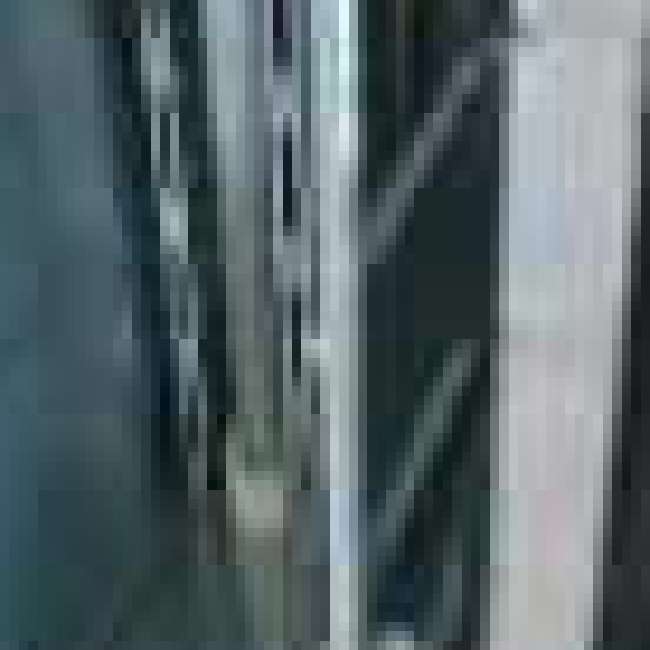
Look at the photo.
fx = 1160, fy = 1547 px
Work out how far pixel (193, 193) is from the camera's viewpoint. Use cm. Digits only.
20.8
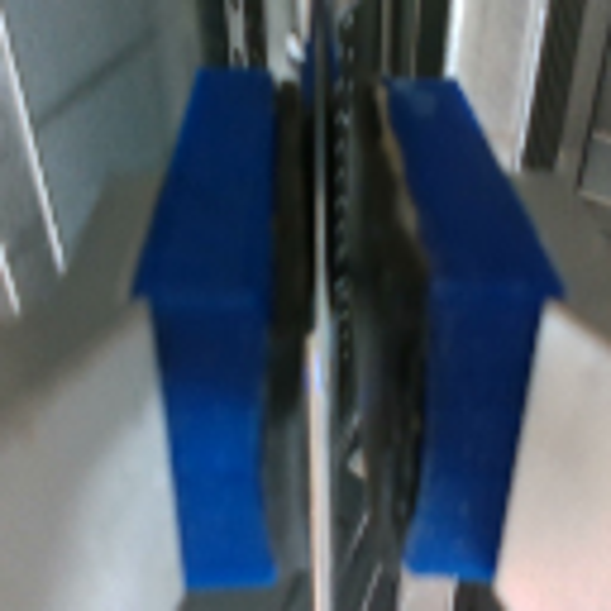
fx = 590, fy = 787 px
Work out how far pixel (594, 174) is from the camera's viewpoint. Use cm. Digits only.
27.0
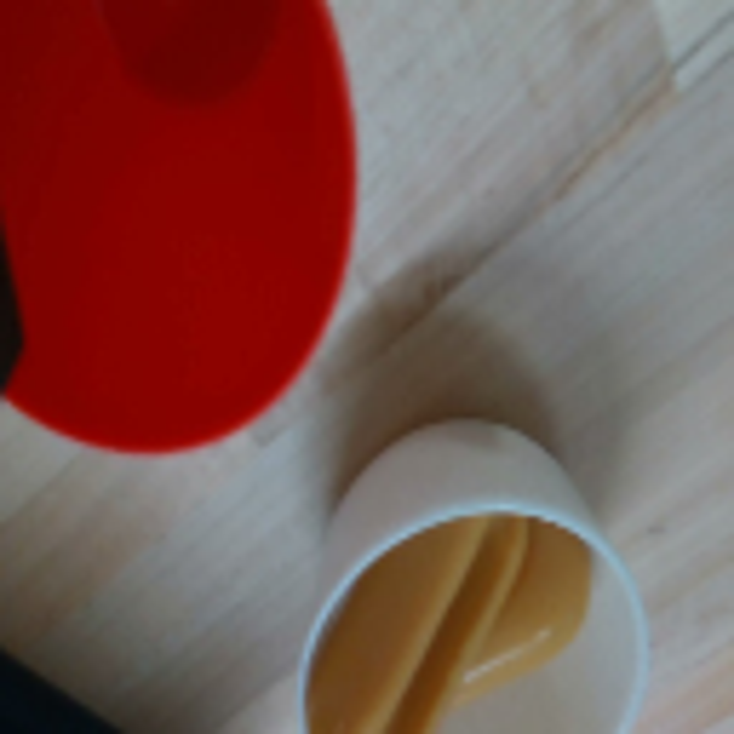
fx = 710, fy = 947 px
Work out how far pixel (117, 582) is from the camera's viewpoint. Use cm. Digits only.
24.7
